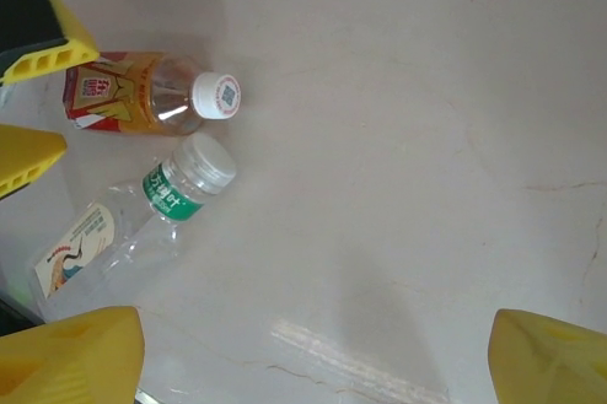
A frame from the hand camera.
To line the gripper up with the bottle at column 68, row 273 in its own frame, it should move 6 inches left and 6 inches down.
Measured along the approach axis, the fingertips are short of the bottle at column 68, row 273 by 7 inches.
